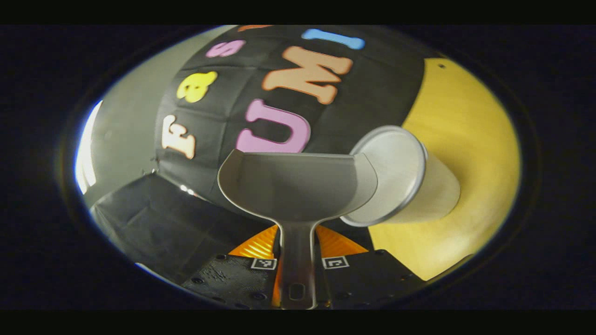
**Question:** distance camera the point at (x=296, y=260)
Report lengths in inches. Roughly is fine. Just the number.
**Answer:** 4

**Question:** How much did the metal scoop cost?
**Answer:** I can't tell what the scoop cost from a photo.

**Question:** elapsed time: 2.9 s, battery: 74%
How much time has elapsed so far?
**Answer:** The elapsed time is 2.9 s.

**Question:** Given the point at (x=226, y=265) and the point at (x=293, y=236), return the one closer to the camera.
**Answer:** point at (x=226, y=265)

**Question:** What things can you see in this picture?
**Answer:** A metal scoop, a white cup, colourful letters, a dark cloth, a yellow surface and gripper parts

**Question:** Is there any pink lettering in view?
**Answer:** Yes, there is some pink lettering on the dark surface.

